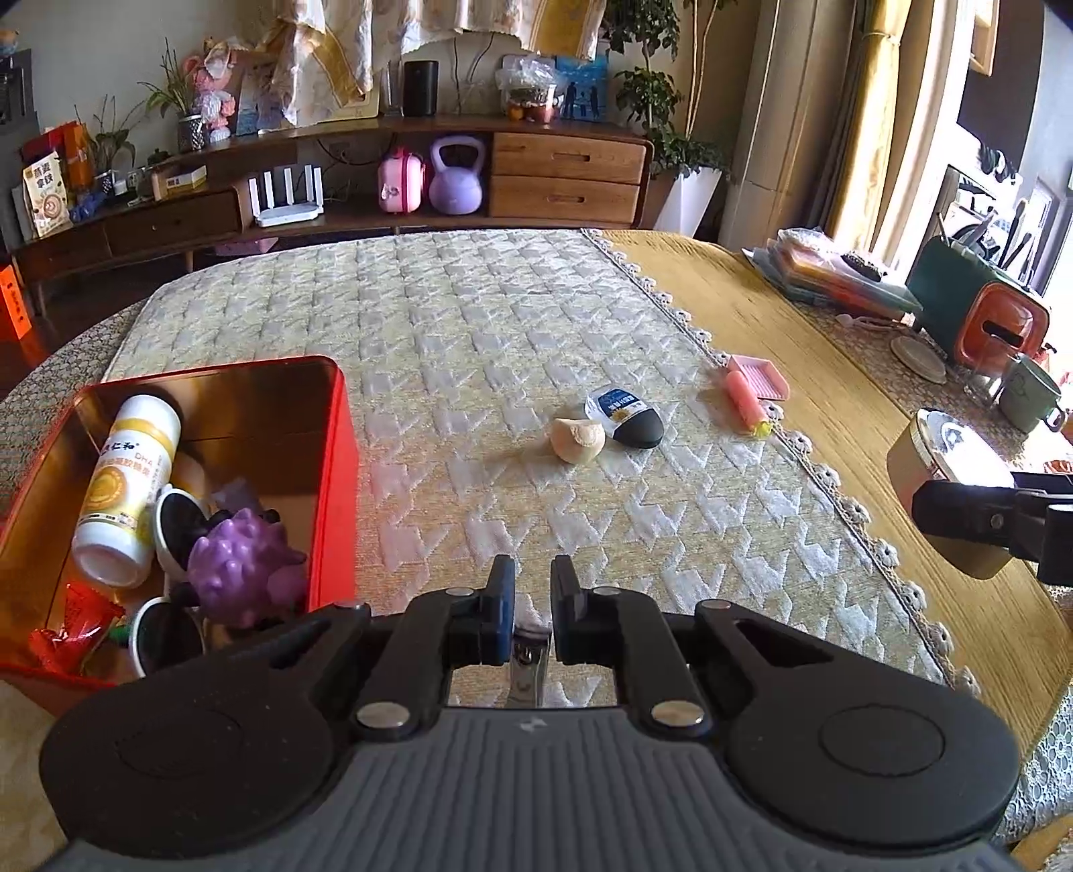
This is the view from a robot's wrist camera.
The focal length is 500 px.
Turning the picture 90 degrees anticlockwise into portrait, which half would hold the yellow cloth seen at x=855, y=213, the top or bottom?
A. top B. bottom
A. top

Taking x to grow rightward, would the offset dx = x_centre - x_object for the yellow cloth seen at x=855, y=213 be positive or negative?
A. positive B. negative
B. negative

Tracing a straight line with your finger from the small bottle seen at x=631, y=422 toward the lid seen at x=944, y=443, do you move left or right?
A. right B. left
A. right

Which direction should the lid be nudged, right or left, to bring it sideways toward the small bottle seen at x=631, y=422 in the picture?
A. right B. left
B. left

Is the sign of range_to(the lid) minus range_to(the small bottle seen at x=631, y=422) positive or negative?
A. positive B. negative
B. negative

Would the NumPy slice img[:, img.shape[1] // 2:] include the pink tray seen at x=765, y=379?
A. no B. yes
B. yes

